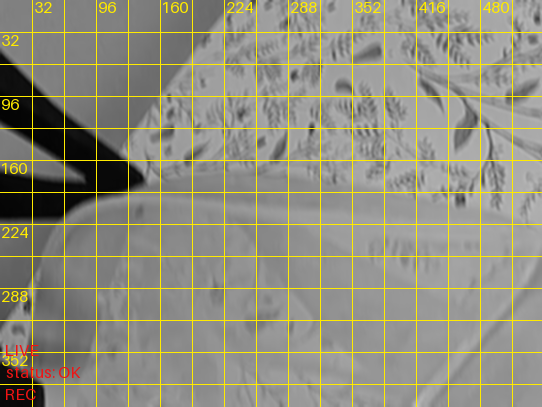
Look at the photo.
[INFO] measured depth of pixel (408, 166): 44.3 centimetres
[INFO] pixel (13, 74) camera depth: 16.0 centimetres
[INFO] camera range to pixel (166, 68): 70.6 centimetres
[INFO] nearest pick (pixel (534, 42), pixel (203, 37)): Pixel (534, 42)
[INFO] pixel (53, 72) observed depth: 60.5 centimetres
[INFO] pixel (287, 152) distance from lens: 51.2 centimetres
